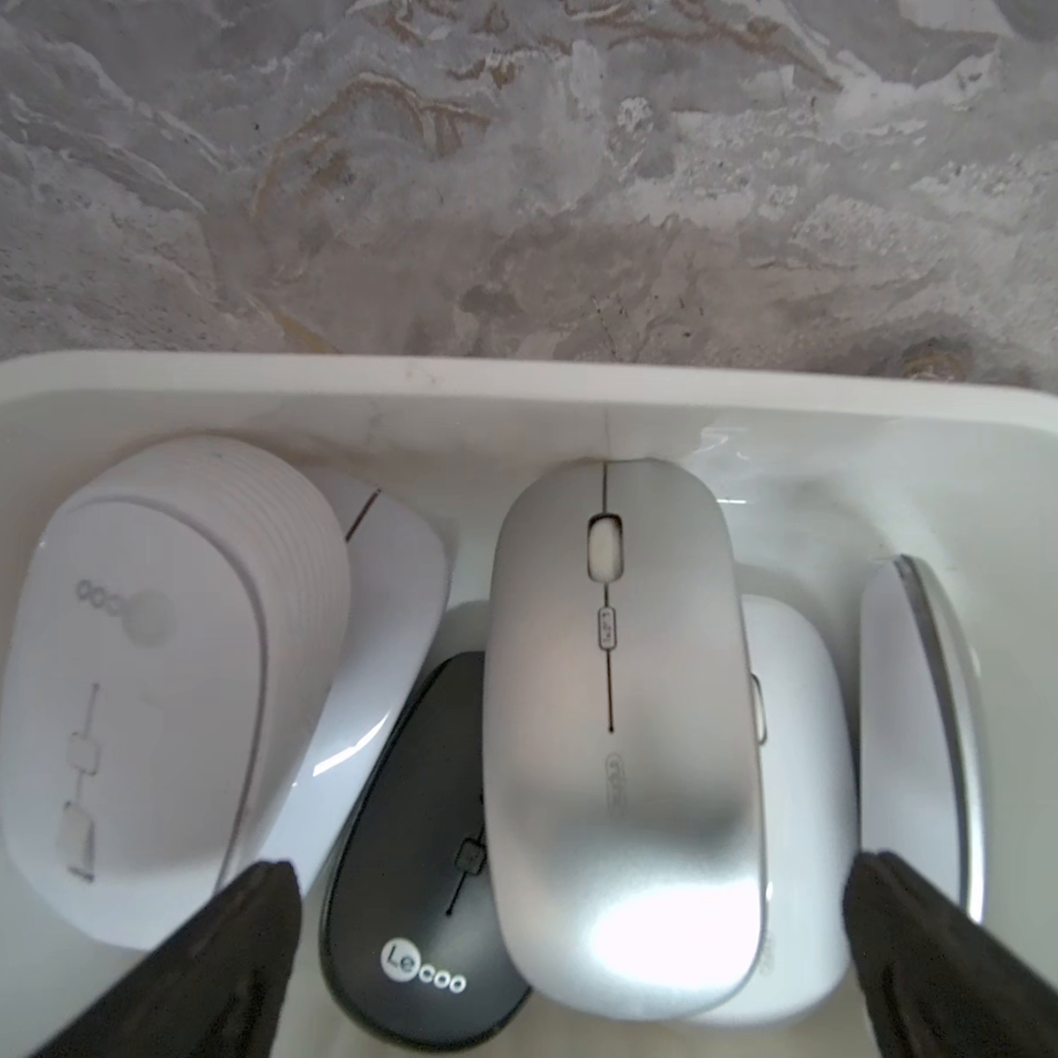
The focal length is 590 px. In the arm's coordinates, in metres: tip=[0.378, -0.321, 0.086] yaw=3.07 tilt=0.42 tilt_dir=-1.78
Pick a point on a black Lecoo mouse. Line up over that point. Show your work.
Black Lecoo mouse: pixel (420, 915)
Going straight down, the gripper lands at: (569, 842)
Error right in the image ≈ -0.033 m
Error up in the image ≈ -0.031 m
Image right, in the arm's axes = (cos(yaw), sin(yaw)) = (cos(3.07), sin(3.07)) = (-0.997, 0.072)
Image up, in the arm's axes = (-sin(yaw), cos(yaw)) = (-0.072, -0.997)
Move = error right × image right + error up × image up = -0.033 × (-0.997, 0.072) + (-0.031) × (-0.072, -0.997) = (0.035, 0.029) m
New position = tip + move = (0.378, -0.321) + (0.035, 0.029) = (0.413, -0.292) m
Distance to move = √(0.035² + 0.029²) = 0.045 m
Lined up before the move (within 0.02 m)? 0.045 ≥ 0.02, so no
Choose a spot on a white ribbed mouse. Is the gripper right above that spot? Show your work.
White ribbed mouse: pixel (153, 696)
Going straight down, the gripper lands at: (569, 842)
Error right in the image ≈ -0.072 m
Error up in the image ≈ 0.025 m
Image right, in the arm's axes = (cos(yaw), sin(yaw)) = (cos(3.07), sin(3.07)) = (-0.997, 0.072)
Image up, in the arm's axes = (-sin(yaw), cos(yaw)) = (-0.072, -0.997)
Move = error right × image right + error up × image up = -0.072 × (-0.997, 0.072) + 0.025 × (-0.072, -0.997) = (0.070, -0.030) m
New position = tip + move = (0.378, -0.321) + (0.070, -0.030) = (0.448, -0.351) m
Distance to move = √(0.070² + (-0.030)²) = 0.076 m
Lined up (within 0.02 m)? 0.076 ≥ 0.02, so no
